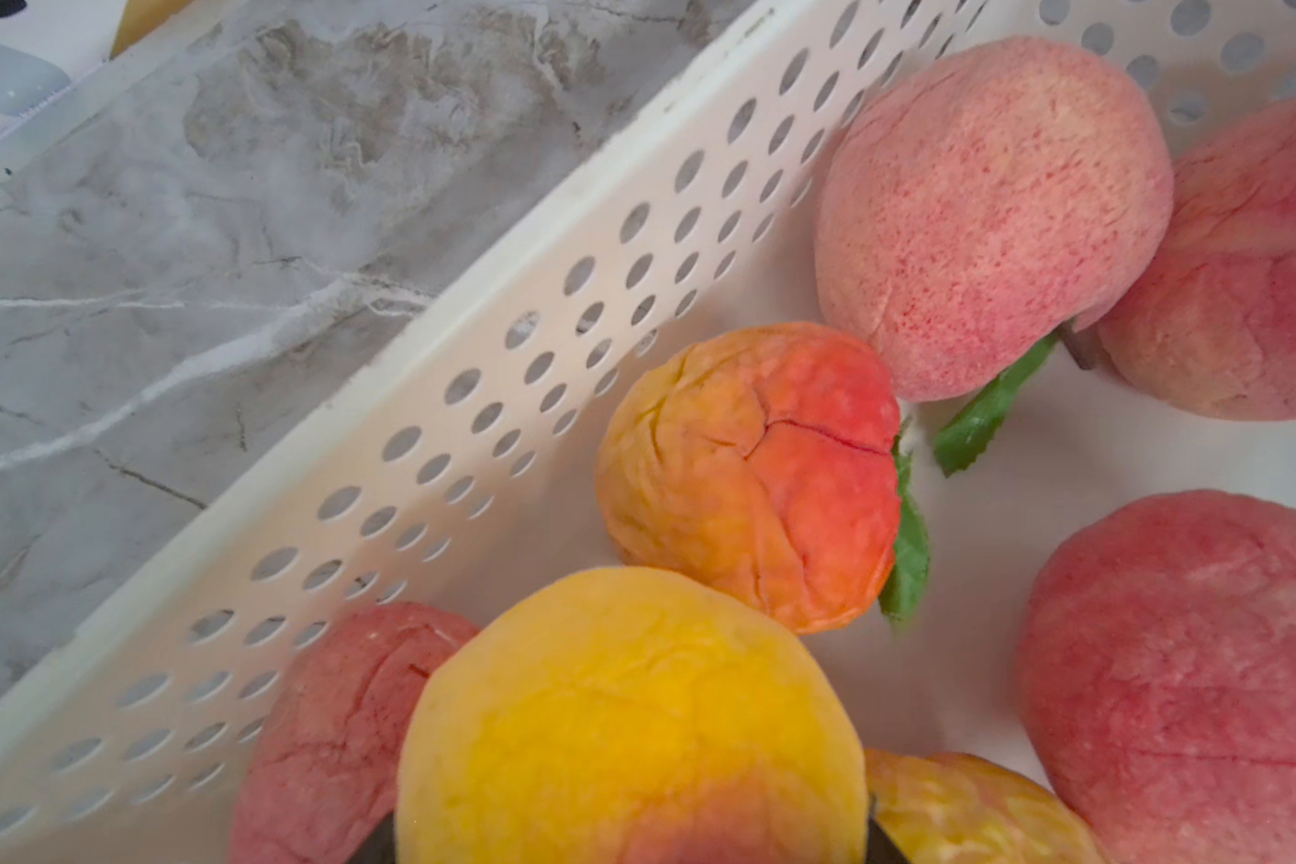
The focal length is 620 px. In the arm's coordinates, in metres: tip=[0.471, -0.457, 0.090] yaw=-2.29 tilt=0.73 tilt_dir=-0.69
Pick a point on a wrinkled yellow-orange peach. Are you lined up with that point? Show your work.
Wrinkled yellow-orange peach: pixel (744, 465)
Where the gripper would land if lowered straight down: (628, 839)
Gap right in the image ≈ 0.022 m
Gap up in the image ≈ 0.057 m
Image right, in the arm's axes = (cos(yaw), sin(yaw)) = (cos(-2.29), sin(-2.29)) = (-0.659, -0.752)
Image up, in the arm's axes = (-sin(yaw), cos(yaw)) = (0.752, -0.659)
Move = gap right × image right + gap up × image up = 0.022 × (-0.659, -0.752) + 0.057 × (0.752, -0.659) = (0.028, -0.054) m
Target = tip + move = (0.471, -0.457) + (0.028, -0.054) = (0.499, -0.511) m
Distance to move = √(0.028² + (-0.054)²) = 0.061 m
Lined up (within 0.02 m)? 0.061 ≥ 0.02, so no
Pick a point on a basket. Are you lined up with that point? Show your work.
Basket: pixel (457, 420)
Where the gripper would land if lowered straight down: (628, 839)
Gap right in the image ≈ -0.031 m
Gap up in the image ≈ 0.064 m
Image right, in the arm's axes = (cos(yaw), sin(yaw)) = (cos(-2.29), sin(-2.29)) = (-0.659, -0.752)
Image up, in the arm's axes = (-sin(yaw), cos(yaw)) = (0.752, -0.659)
Move = gap right × image right + gap up × image up = -0.031 × (-0.659, -0.752) + 0.064 × (0.752, -0.659) = (0.069, -0.019) m
Target = tip + move = (0.471, -0.457) + (0.069, -0.019) = (0.540, -0.476) m
Distance to move = √(0.069² + (-0.019)²) = 0.072 m
Lined up (within 0.02 m)? 0.072 ≥ 0.02, so no
